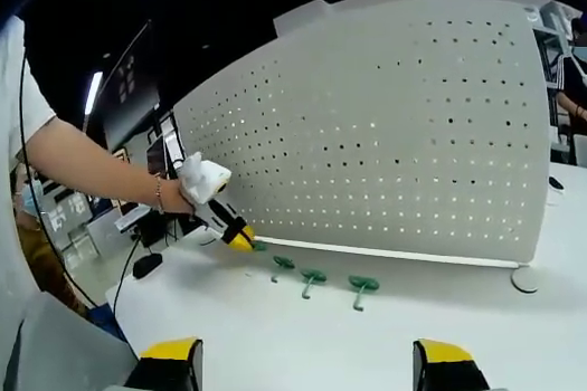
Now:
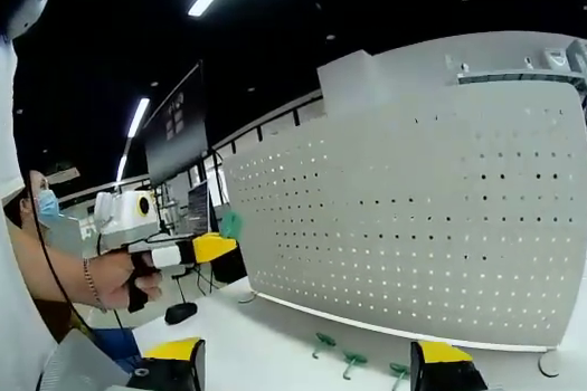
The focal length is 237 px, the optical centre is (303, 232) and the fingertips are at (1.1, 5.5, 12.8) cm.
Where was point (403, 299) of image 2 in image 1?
[373, 228]
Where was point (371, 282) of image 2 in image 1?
[339, 212]
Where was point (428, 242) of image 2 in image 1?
[395, 167]
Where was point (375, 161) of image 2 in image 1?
[332, 85]
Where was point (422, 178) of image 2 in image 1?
[382, 103]
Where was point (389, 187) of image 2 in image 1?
[348, 112]
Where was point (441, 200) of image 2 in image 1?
[403, 125]
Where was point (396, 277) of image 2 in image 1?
[364, 205]
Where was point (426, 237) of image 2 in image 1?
[392, 161]
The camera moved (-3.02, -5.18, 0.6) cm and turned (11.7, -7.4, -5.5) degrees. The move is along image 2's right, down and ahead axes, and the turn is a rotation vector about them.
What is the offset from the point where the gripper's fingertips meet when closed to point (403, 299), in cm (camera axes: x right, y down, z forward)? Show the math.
Same point in image 1: (373, 228)
Lens distortion: too large to triangulate
Depth ~ 34.0 cm
Right of the camera ~ 15.6 cm
Down from the camera ~ 10.7 cm
Offset = (right, down, depth) - fingertips = (15.6, 10.7, 34.0) - (1.1, 5.5, 12.8) = (14.5, 5.2, 21.2) cm
Is that point where the fingertips would close? no
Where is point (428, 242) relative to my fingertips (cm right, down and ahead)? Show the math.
Same point in image 1: (395, 167)
Lens distortion: too large to triangulate
Depth ~ 29.2 cm
Right of the camera ~ 17.1 cm
Down from the camera ~ 1.5 cm
Offset = (right, down, depth) - fingertips = (17.1, 1.5, 29.2) - (1.1, 5.5, 12.8) = (16.0, -4.0, 16.4) cm
Is that point where the fingertips would close? no
